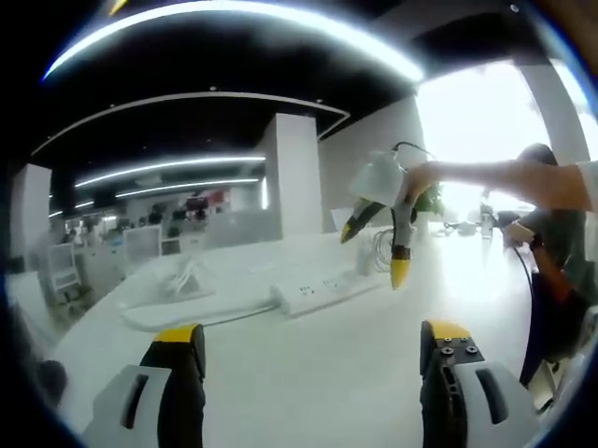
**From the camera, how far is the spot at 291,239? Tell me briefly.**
About 116.8 cm.

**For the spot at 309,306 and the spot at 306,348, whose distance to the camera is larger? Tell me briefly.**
The farther one is the spot at 309,306.

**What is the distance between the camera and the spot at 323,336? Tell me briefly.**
The camera is 22.2 cm from the spot at 323,336.

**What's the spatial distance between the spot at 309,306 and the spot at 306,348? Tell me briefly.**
I'd say 8.9 cm.

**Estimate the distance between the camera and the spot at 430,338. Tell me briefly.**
Maybe 7.7 cm.

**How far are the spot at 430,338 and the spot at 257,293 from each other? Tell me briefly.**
The distance is about 34.6 cm.

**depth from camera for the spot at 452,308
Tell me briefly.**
The depth is 22.4 cm.

